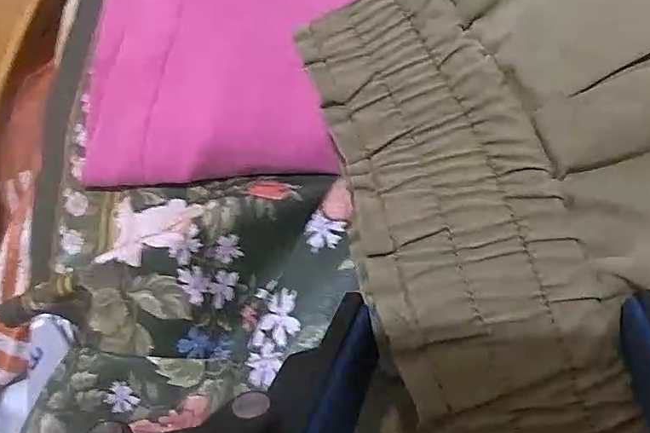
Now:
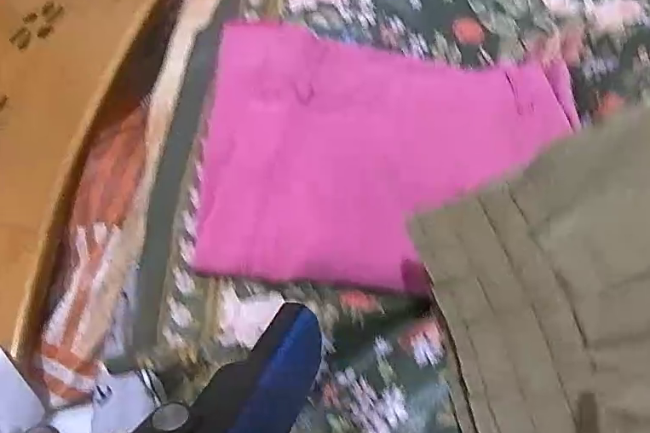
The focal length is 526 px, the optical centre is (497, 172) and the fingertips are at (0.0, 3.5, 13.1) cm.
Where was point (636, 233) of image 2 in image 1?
[617, 12]
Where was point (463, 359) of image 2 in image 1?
[361, 205]
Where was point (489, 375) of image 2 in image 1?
[400, 225]
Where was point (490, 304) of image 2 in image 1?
[405, 124]
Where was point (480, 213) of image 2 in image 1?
[391, 6]
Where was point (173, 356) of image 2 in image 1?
[51, 289]
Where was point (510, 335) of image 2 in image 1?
[435, 163]
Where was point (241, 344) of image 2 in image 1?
[120, 261]
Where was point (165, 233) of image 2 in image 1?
[57, 155]
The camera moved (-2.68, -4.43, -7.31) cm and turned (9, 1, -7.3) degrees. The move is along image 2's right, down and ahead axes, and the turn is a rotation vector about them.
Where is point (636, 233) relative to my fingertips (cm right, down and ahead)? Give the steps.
Same point in image 1: (617, 12)
Lens distortion: small
Corrected for the turn = (617, 12) rotated by (-9, -1, 7.3) degrees = (617, 114)
Disparity in y = 114 - 233 = -119 px
Pixels from centre = 114 - 172 = -58 px
Depth = (focal length * move down - pixels from centre * move ahead) / disparity = (526 * (-4.43) - (-58) * (-7.31)) / (-119) = (-2330.18 - 423.98) / (-119) = -2754.16 / (-119) = 23.1 cm
Right of the camera ~ 6.3 cm
Down from the camera ~ 2.8 cm
From the fingertips = (right, down, depth) - fingertips = (6.3, 2.8, 23.1) - (0.0, 3.5, 13.1) = (6.3, -0.7, 10.0) cm
If I closed now, would that point be between the fingertips? no
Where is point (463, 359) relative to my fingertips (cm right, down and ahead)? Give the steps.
Same point in image 1: (361, 205)
Lens distortion: small
Corrected for the turn = (361, 205) rotated by (-9, -1, 7.3) degrees = (340, 271)
Disparity in x = 340 - 463 = -123 px
Pixels from centre = 340 - 497 = -157 px
Depth = (focal length * move right - pixels from centre * move ahead) / disparity = (526 * (-2.68) - (-157) * (-7.31)) / (-123) = (-1409.68 - 1147.67) / (-123) = -2557.35 / (-123) = 20.8 cm
Right of the camera ~ -1.4 cm
Down from the camera ~ 7.7 cm
From the fingertips = (right, down, depth) - fingertips = (-1.4, 7.7, 20.8) - (0.0, 3.5, 13.1) = (-1.4, 4.2, 7.7) cm
If I closed now, would that point be between the fingertips? no
